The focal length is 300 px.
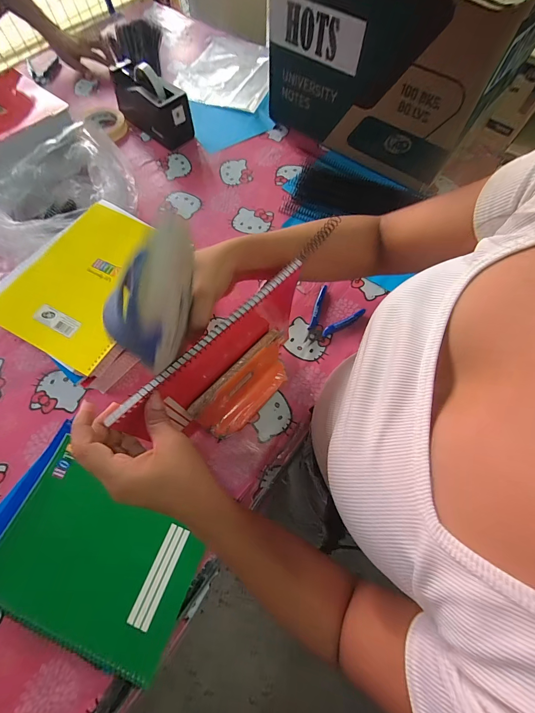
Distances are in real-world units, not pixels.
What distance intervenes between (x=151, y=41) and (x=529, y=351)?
1.29 metres

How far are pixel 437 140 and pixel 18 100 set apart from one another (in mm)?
854

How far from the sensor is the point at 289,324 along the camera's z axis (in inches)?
21.04

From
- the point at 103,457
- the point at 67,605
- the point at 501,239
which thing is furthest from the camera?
the point at 67,605

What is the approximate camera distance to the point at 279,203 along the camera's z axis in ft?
2.12

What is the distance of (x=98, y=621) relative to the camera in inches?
13.92

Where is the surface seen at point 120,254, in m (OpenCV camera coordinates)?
(-0.231, -0.160, 0.474)

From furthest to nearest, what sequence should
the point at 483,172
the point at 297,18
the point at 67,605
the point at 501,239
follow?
the point at 483,172 → the point at 297,18 → the point at 67,605 → the point at 501,239

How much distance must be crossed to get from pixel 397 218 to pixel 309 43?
52.4cm

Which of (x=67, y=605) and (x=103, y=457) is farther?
(x=67, y=605)

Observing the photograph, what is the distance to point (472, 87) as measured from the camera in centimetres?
48.7

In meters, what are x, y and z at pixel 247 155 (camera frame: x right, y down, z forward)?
(-0.047, -0.468, 0.703)

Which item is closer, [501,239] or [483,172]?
[501,239]

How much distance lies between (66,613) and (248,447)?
11.08 inches

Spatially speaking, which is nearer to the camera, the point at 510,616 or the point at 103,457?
the point at 510,616

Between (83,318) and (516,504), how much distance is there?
49.3 cm

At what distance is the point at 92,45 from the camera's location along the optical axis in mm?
814

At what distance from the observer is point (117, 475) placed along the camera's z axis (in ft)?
0.76

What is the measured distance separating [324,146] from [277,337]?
577 mm

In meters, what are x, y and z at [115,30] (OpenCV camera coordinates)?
(-0.454, -0.972, 0.899)

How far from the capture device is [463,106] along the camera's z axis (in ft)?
1.67

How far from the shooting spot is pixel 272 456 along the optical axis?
1.467ft

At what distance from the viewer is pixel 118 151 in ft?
1.99
